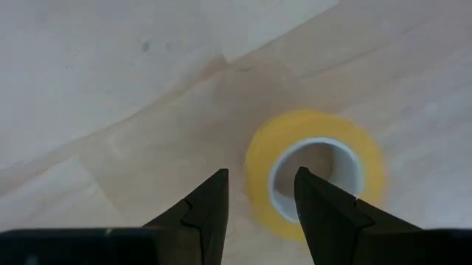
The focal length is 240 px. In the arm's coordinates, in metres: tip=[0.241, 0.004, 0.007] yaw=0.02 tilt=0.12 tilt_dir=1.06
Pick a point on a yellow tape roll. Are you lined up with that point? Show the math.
Yellow tape roll: pixel (257, 173)
Going straight down, the gripper lands at: (259, 176)
Gap right in the picture ≈ -0.001 m
Gap up in the picture ≈ 0.002 m
Picture right, in the arm's axes = (cos(yaw), sin(yaw)) = (cos(0.02), sin(0.02)) = (1.000, 0.020)
Picture up, in the arm's axes = (-sin(yaw), cos(yaw)) = (-0.020, 1.000)
Move = gap right · picture right + gap up · picture up = -0.001 · (1.000, 0.020) + 0.002 · (-0.020, 1.000) = (-0.001, 0.002) m
New position = tip + move = (0.241, 0.004) + (-0.001, 0.002) = (0.240, 0.006) m
Length of the move = √((-0.001)² + 0.002²) = 0.002 m
Lined up (within 0.02 m)? 0.002 < 0.02, so yes
